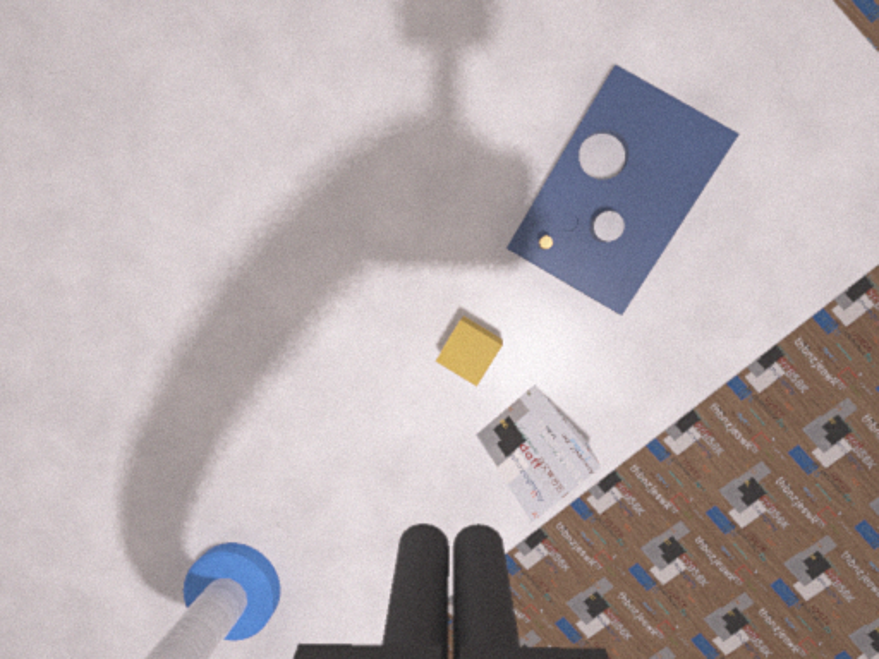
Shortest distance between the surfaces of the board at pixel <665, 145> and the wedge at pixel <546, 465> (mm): 88
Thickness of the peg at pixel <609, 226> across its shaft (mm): 22
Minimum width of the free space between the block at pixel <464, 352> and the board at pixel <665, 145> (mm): 68
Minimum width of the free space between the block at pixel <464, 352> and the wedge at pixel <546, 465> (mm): 37
